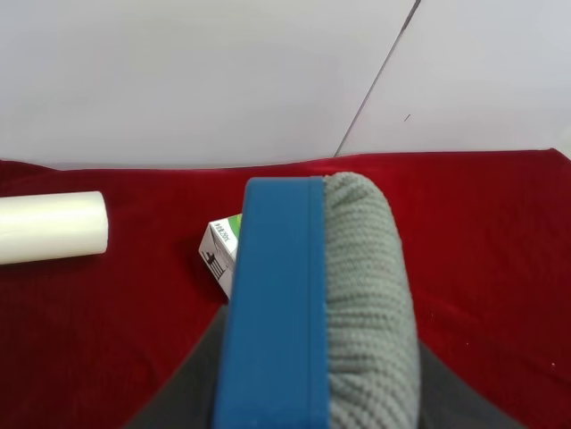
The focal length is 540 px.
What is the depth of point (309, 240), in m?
0.093
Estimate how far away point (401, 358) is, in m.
0.080
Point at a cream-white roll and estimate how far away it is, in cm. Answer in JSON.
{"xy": [49, 227], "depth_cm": 39.6}
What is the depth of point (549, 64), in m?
0.700
